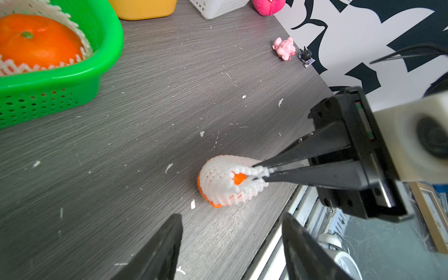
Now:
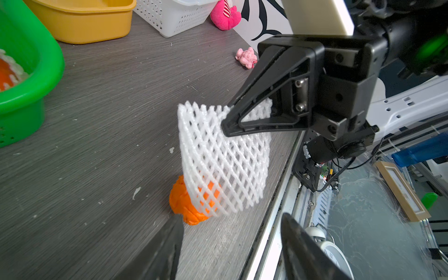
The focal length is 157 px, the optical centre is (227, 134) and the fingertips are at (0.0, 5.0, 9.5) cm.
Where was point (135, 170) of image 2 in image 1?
[169, 147]
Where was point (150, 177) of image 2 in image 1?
[181, 156]
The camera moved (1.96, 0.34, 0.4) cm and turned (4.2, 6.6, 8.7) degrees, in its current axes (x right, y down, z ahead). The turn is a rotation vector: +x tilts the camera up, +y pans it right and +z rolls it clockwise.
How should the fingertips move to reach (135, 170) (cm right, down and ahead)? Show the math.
In image 1: (169, 147)
Lens distortion: small
Corrected for the turn = (169, 147) rotated by (-4.2, -6.6, -8.7) degrees = (150, 170)
Parallax in x = 150 − 135 = 15 px
Pixels from centre = 150 − 227 = -77 px
Depth = (focal length × move right − pixels from centre × move ahead) / parallax = (157 × 1.96 − (-77) × 0.4) / 15 = (307.72 − (-30.8)) / 15 = 338.52 / 15 = 22.6 cm
Right of the camera ≈ -13.4 cm
Down from the camera ≈ 4.8 cm
From the fingertips = (right, down, depth) − fingertips = (-13.4, 4.8, 22.6) − (0.0, 5.0, 9.5) = (-13.4, -0.2, 13.1) cm
Would the fingertips close on that exact spot? no
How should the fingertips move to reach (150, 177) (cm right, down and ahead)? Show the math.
In image 1: (181, 156)
Lens distortion: small
Corrected for the turn = (181, 156) rotated by (-4.2, -6.6, -8.7) degrees = (165, 178)
Parallax in x = 165 − 150 = 15 px
Pixels from centre = 165 − 227 = -62 px
Depth = (focal length × move right − pixels from centre × move ahead) / parallax = (157 × 1.96 − (-62) × 0.4) / 15 = (307.72 − (-24.8)) / 15 = 332.52 / 15 = 22.2 cm
Right of the camera ≈ -11.0 cm
Down from the camera ≈ 5.7 cm
From the fingertips = (right, down, depth) − fingertips = (-11.0, 5.7, 22.2) − (0.0, 5.0, 9.5) = (-11.0, 0.7, 12.7) cm
Would the fingertips close on that exact spot? no
